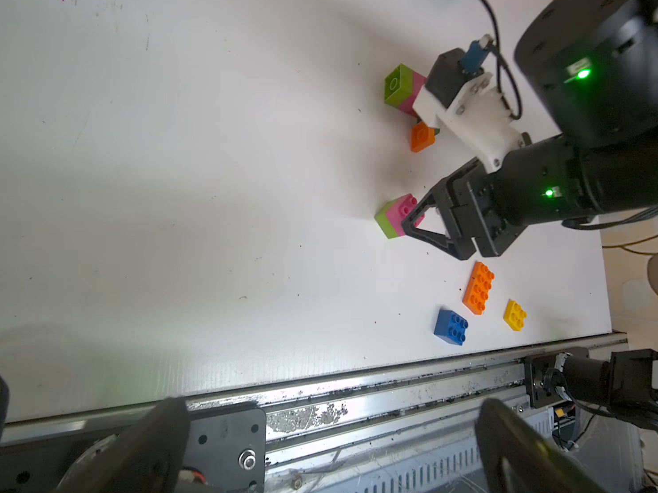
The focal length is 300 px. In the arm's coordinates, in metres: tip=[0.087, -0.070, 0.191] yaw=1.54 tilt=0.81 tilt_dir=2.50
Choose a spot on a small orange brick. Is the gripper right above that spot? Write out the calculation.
Small orange brick: pixel (477, 289)
Spot straight below the gripper: (219, 342)
Gap right in the image ≈ 0.329 m
Gap up in the image ≈ 0.043 m
Image right, in the arm's axes = (cos(yaw), sin(yaw)) = (cos(1.54), sin(1.54)) = (0.031, 1.000)
Image up, in the arm's axes = (-sin(yaw), cos(yaw)) = (-1.000, 0.031)
Move = gap right · image right + gap up · image up = 0.329 · (0.031, 1.000) + 0.043 · (-1.000, 0.031) = (-0.033, 0.330) m
Goal = tip + move = (0.087, -0.070) + (-0.033, 0.330) = (0.054, 0.260) m
Distance to move = √((-0.033)² + 0.330²) = 0.332 m
Lined up (within 0.02 m)? 0.332 ≥ 0.02, so no
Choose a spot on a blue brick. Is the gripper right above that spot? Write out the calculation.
Blue brick: pixel (450, 326)
Spot straight below the gripper: (219, 342)
Gap right in the image ≈ 0.264 m
Gap up in the image ≈ 0.000 m
Image right, in the arm's axes = (cos(yaw), sin(yaw)) = (cos(1.54), sin(1.54)) = (0.031, 1.000)
Image up, in the arm's axes = (-sin(yaw), cos(yaw)) = (-1.000, 0.031)
Move = gap right · image right + gap up · image up = 0.264 · (0.031, 1.000) + 0.000 · (-1.000, 0.031) = (0.008, 0.264) m
Goal = tip + move = (0.087, -0.070) + (0.008, 0.264) = (0.095, 0.194) m
Distance to move = √(0.008² + 0.264²) = 0.264 m
Lined up (within 0.02 m)? 0.264 ≥ 0.02, so no
